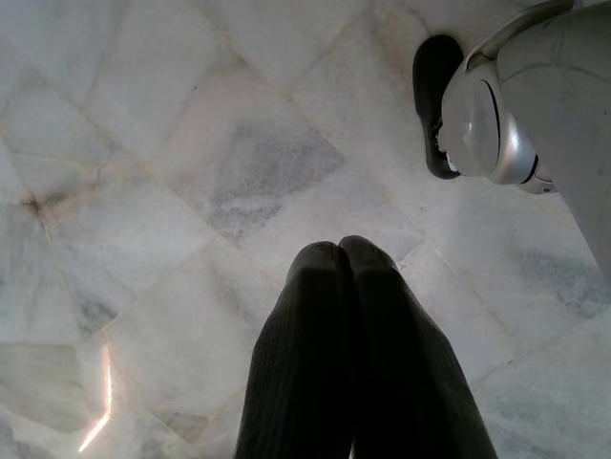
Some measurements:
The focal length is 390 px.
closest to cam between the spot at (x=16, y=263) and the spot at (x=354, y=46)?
spot at (x=354, y=46)
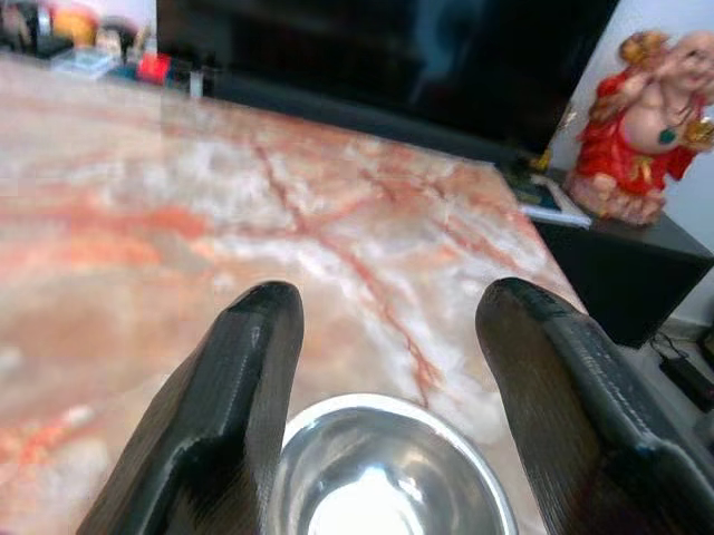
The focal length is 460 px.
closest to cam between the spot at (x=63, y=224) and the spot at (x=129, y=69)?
spot at (x=63, y=224)
